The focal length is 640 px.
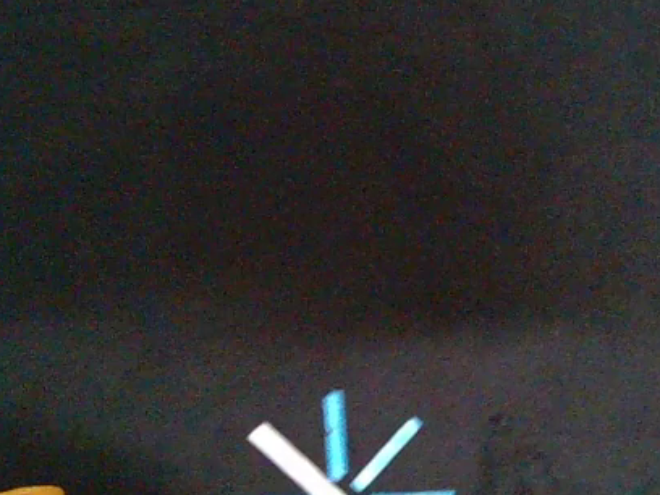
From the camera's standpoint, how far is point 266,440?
15.7 centimetres

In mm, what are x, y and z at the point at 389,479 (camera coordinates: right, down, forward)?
(15, 57, 153)

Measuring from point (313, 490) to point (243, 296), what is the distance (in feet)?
0.167

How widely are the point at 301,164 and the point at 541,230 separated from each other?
2.39 inches

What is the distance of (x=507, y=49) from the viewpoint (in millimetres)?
156

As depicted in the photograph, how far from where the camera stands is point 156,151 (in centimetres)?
16.4

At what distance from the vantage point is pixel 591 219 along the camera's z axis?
0.499ft

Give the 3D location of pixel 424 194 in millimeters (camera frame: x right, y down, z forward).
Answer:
(23, -13, 156)

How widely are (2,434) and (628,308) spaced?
159mm

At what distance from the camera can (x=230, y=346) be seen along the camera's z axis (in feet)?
0.522

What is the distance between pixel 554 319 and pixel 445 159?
0.047m

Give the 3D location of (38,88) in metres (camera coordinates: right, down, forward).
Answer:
(-0.073, -0.040, 0.168)

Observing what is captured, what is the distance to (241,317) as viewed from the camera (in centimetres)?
15.9

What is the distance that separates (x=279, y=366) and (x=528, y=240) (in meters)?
0.068

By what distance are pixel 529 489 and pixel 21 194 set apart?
0.479 ft

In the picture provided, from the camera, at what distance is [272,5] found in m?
0.163

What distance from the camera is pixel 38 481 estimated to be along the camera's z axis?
162 millimetres

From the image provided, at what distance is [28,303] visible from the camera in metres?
0.165
